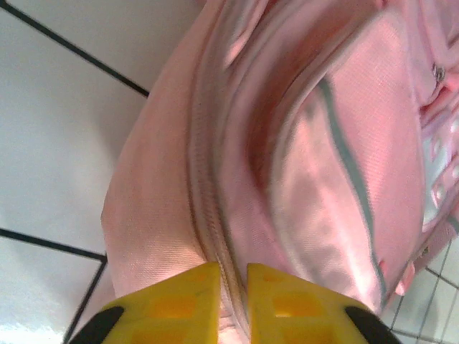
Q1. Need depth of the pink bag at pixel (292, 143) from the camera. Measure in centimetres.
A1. 12.0

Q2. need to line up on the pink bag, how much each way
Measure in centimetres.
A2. 2.5 right, then 3.0 up

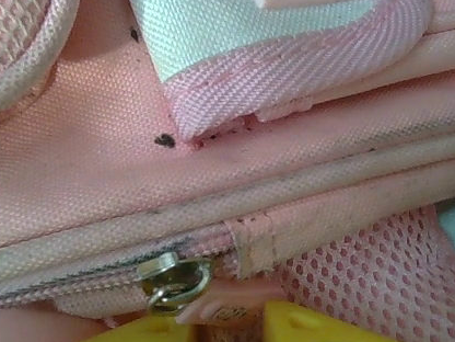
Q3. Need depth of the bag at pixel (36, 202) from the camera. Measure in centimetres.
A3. 8.3

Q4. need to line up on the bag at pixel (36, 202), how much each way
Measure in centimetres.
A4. 3.7 left, then 2.9 up

